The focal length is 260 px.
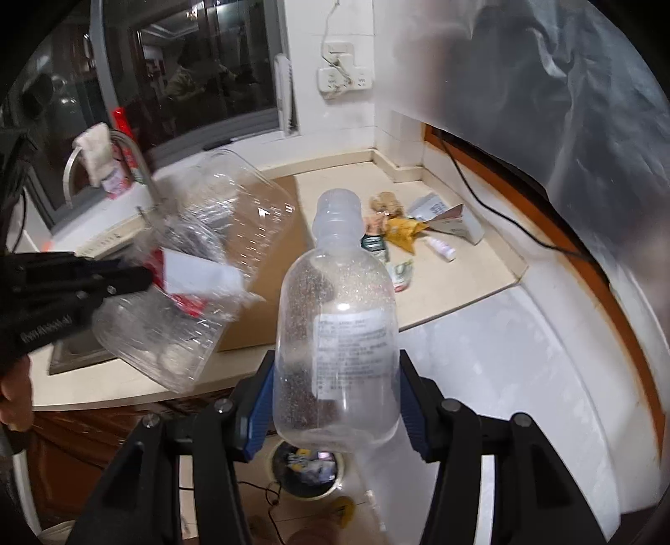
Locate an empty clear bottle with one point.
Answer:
(337, 336)

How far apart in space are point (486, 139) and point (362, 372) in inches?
15.55

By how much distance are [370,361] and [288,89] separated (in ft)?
2.19

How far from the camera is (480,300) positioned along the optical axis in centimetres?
37.2

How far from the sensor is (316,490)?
63.4 cm

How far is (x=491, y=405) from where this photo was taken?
0.27 metres

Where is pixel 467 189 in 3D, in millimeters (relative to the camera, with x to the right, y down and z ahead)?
(281, -209, 468)

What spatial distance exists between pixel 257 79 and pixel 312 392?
79.8 centimetres

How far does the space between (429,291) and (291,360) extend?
33.2 centimetres

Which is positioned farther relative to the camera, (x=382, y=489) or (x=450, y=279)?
(x=450, y=279)

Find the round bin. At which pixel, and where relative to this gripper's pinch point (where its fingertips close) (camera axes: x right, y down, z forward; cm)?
(308,470), offset (-9.8, 60.0, 59.1)

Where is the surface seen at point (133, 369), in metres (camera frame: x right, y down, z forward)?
(-0.344, 0.140, 0.314)

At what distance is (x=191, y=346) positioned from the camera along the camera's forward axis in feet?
0.56

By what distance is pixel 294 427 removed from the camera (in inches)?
3.58

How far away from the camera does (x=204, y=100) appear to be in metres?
0.52

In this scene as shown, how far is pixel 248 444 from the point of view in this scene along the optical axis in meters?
0.06

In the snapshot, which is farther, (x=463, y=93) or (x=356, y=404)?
(x=463, y=93)

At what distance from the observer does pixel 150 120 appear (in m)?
0.49

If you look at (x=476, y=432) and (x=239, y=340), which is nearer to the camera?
(x=476, y=432)
